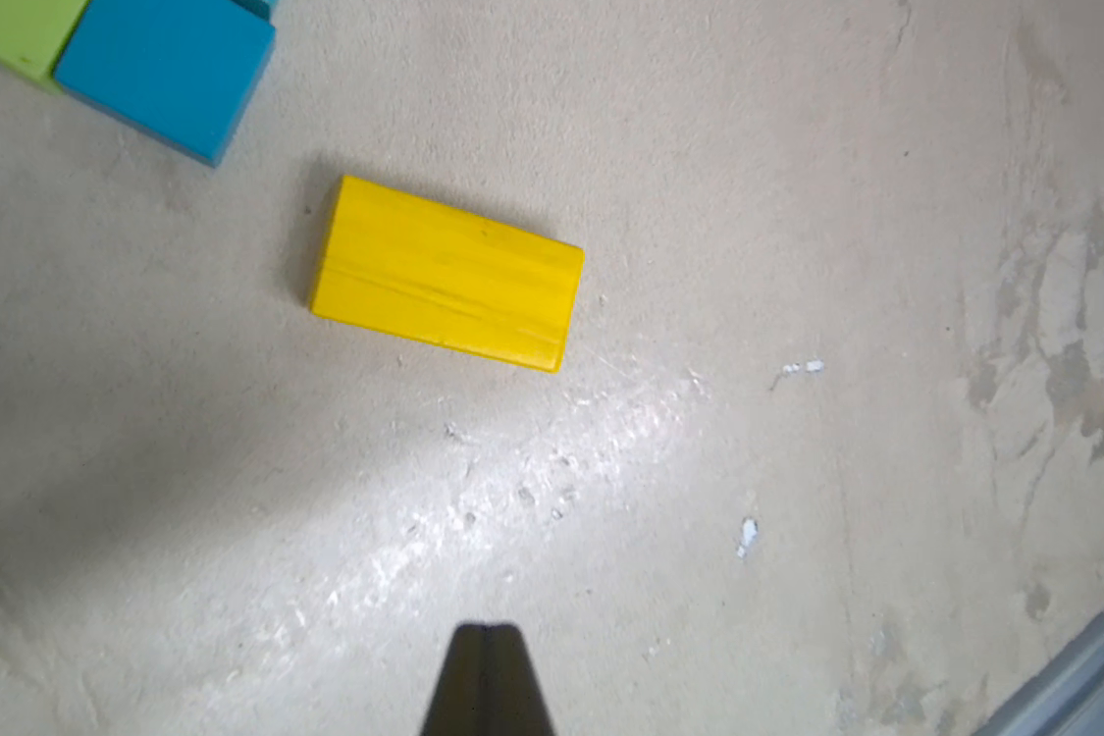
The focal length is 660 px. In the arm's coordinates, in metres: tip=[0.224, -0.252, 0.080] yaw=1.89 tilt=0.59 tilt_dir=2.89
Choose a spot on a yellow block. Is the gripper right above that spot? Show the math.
Yellow block: pixel (447, 273)
Spot straight below the gripper: (404, 520)
Offset right in the image ≈ 0.007 m
Offset up in the image ≈ 0.055 m
Image right, in the arm's axes = (cos(yaw), sin(yaw)) = (cos(1.89), sin(1.89)) = (-0.314, 0.949)
Image up, in the arm's axes = (-sin(yaw), cos(yaw)) = (-0.949, -0.314)
Move = offset right × image right + offset up × image up = 0.007 × (-0.314, 0.949) + 0.055 × (-0.949, -0.314) = (-0.054, -0.011) m
Goal = tip + move = (0.224, -0.252) + (-0.054, -0.011) = (0.170, -0.263) m
Length of the move = √((-0.054)² + (-0.011)²) = 0.055 m
Lined up (within 0.02 m)? 0.055 ≥ 0.02, so no
